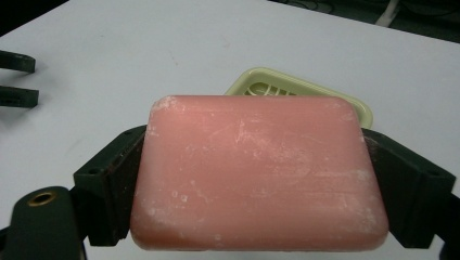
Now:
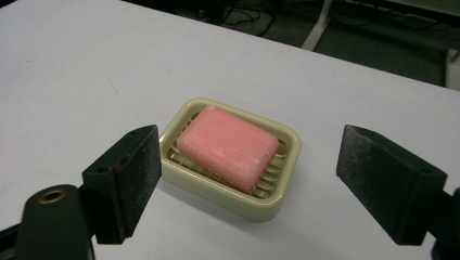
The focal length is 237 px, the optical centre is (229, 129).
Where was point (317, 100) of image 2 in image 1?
[391, 78]
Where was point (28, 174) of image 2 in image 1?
[97, 131]
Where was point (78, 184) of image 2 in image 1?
hidden
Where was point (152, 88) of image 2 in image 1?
[210, 60]
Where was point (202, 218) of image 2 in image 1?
hidden
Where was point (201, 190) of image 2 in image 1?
hidden
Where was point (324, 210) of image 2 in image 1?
hidden
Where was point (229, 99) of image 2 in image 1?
[289, 73]
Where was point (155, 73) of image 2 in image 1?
[214, 46]
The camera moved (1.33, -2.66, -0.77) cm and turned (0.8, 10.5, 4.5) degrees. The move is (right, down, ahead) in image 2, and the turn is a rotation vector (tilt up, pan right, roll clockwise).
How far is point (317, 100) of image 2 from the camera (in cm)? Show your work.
Same point in image 1: (391, 78)
Lens distortion: small
Without the rotation = (391, 78) rotated by (-0.8, -10.5, -4.5) degrees = (330, 76)
Disparity in y = 76 - 100 = -24 px
Pixels from centre = 76 - 129 = -53 px
Depth = (focal length * move down - pixels from centre * move ahead) / disparity = (237 * (-2.66) - (-53) * (-0.77)) / (-24) = (-630.42 - 40.81) / (-24) = -671.23 / (-24) = 28.0 cm
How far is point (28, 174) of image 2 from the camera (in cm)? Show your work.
Same point in image 1: (97, 131)
Lens distortion: small
Without the rotation = (97, 131) rotated by (-0.8, -10.5, -4.5) degrees = (34, 148)
Disparity in y = 148 - 174 = -26 px
Pixels from centre = 148 - 129 = 19 px
Depth = (focal length * move down - pixels from centre * move ahead) / disparity = (237 * (-2.66) - 19 * (-0.77)) / (-26) = (-630.42 - (-14.63)) / (-26) = -615.79 / (-26) = 23.7 cm
